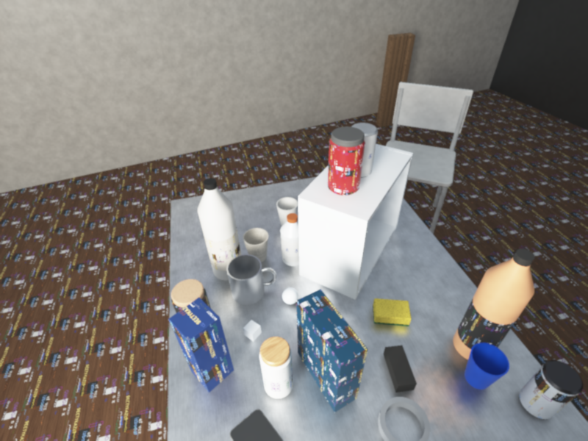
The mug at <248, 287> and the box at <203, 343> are 24 cm apart.
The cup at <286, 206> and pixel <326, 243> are 34 cm apart.
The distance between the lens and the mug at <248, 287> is 90 cm.
